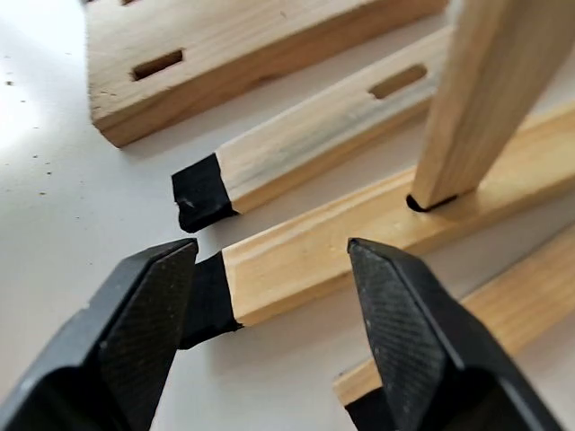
Question: Need depth of the surface at (513, 303) from the camera. (in centimeters) Roughly is fine. Say it as you would aloud.
Answer: eleven centimetres

Question: Need depth of the surface at (477, 48) from the camera. (in centimeters) Roughly is fine. Say it as you would aloud.
Answer: six centimetres

Question: Need depth of the surface at (444, 170) from the camera. (in centimeters) Roughly is fine. Say it as you would aloud.
Answer: nine centimetres

Question: Need depth of the surface at (283, 280) from the camera. (in centimeters) Roughly is fine. Say it as you would aloud.
Answer: twelve centimetres

